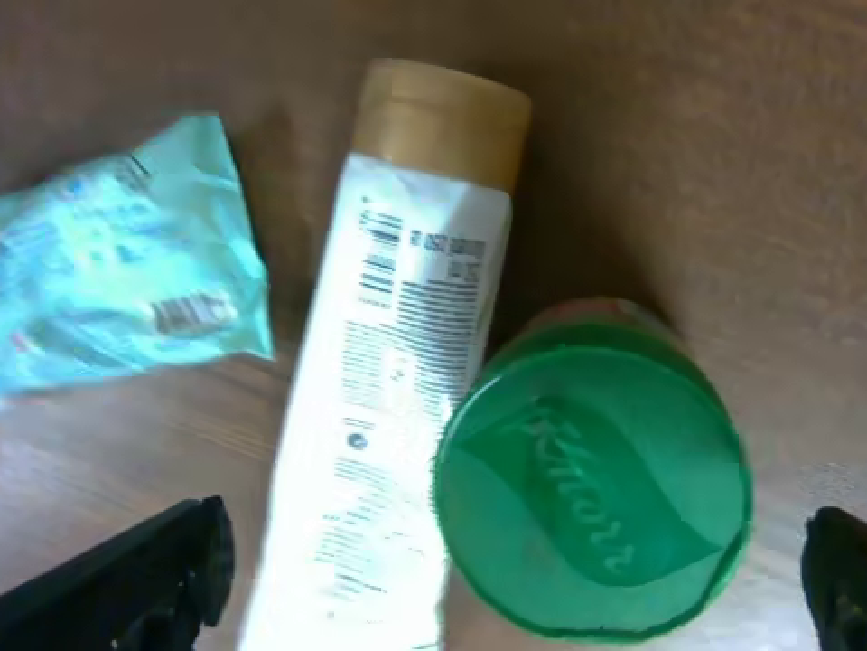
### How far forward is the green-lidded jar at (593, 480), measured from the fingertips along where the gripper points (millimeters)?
23 millimeters

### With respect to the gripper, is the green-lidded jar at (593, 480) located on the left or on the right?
right

